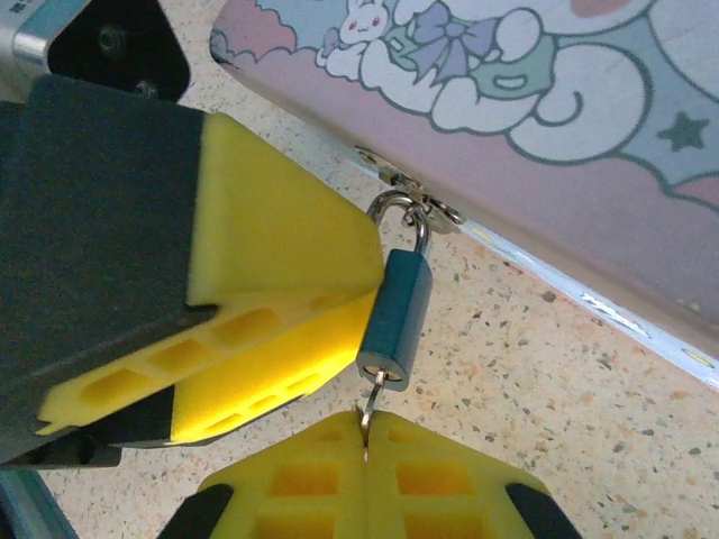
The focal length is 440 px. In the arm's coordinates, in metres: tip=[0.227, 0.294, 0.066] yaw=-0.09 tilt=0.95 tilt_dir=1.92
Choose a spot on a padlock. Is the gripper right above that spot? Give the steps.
Padlock: pixel (397, 320)
Where the gripper would land: (459, 437)
Gap right in the image: about 0.012 m (as if seen from straight overhead; perspective puts the point's pixel left of the landing spot)
Gap up in the image: about 0.022 m
Image right, in the arm's axes = (cos(yaw), sin(yaw)) = (cos(-0.09), sin(-0.09)) = (0.996, -0.090)
Image up, in the arm's axes = (-sin(yaw), cos(yaw)) = (0.090, 0.996)
Move = gap right * image right + gap up * image up = 0.012 * (0.996, -0.090) + 0.022 * (0.090, 0.996) = (0.014, 0.021) m
Goal = tip + move = (0.227, 0.294) + (0.014, 0.021) = (0.241, 0.315) m
Length of the move = sqrt(0.014^2 + 0.021^2) = 0.025 m
Lined up (within 0.02 m)? 0.025 >= 0.02, so no
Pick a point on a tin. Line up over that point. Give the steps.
Tin: pixel (539, 167)
Where the gripper would land: (459, 437)
Gap right in the image: about 0.044 m
Gap up in the image: about 0.040 m
Image right, in the arm's axes = (cos(yaw), sin(yaw)) = (cos(-0.09), sin(-0.09)) = (0.996, -0.090)
Image up, in the arm's axes = (-sin(yaw), cos(yaw)) = (0.090, 0.996)
Move = gap right * image right + gap up * image up = 0.044 * (0.996, -0.090) + 0.040 * (0.090, 0.996) = (0.047, 0.036) m
Goal = tip + move = (0.227, 0.294) + (0.047, 0.036) = (0.274, 0.330) m
Length of the move = sqrt(0.047^2 + 0.036^2) = 0.059 m
Lined up before the move (within 0.02 m)? 0.059 >= 0.02, so no
